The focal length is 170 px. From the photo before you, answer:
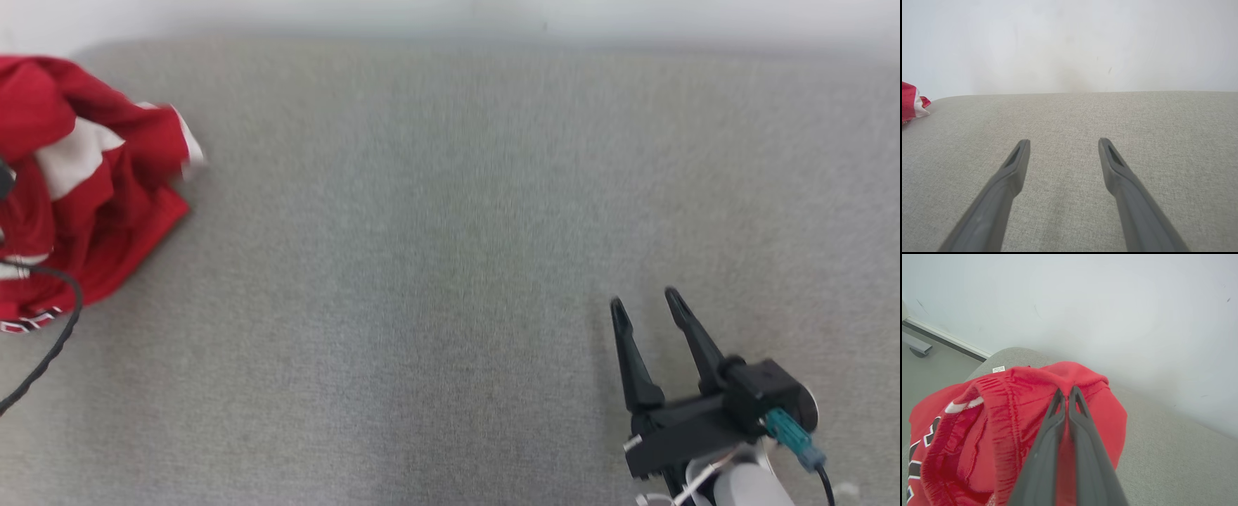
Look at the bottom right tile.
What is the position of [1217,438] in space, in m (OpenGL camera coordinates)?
(0.397, -0.156, -0.443)

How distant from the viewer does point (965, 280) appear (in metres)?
0.46

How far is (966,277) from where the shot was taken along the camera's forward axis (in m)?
0.45

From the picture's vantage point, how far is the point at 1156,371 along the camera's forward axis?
1.691 ft

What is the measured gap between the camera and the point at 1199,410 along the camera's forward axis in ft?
1.90

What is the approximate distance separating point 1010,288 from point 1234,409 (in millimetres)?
780

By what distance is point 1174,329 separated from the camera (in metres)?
0.42

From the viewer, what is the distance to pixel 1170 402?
0.58 m

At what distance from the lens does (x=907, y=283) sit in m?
0.50

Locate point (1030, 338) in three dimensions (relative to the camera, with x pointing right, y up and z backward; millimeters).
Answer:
(-126, 130, -537)

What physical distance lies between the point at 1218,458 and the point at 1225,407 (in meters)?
0.24

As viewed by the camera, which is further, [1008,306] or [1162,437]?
[1008,306]

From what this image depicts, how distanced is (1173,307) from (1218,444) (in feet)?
1.20

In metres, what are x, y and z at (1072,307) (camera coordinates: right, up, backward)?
(0.006, 0.189, -0.445)

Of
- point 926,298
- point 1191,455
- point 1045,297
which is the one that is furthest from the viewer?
point 926,298

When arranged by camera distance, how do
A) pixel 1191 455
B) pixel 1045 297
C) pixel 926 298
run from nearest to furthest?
1. pixel 1191 455
2. pixel 1045 297
3. pixel 926 298

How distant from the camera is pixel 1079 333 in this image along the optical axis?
0.49 metres

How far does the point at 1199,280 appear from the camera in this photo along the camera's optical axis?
350 mm

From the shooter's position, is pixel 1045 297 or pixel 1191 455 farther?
pixel 1045 297

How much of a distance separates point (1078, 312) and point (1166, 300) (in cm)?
20.6

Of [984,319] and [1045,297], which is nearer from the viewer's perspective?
[1045,297]

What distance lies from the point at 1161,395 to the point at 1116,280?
0.39 meters

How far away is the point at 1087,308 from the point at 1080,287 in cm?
5.2
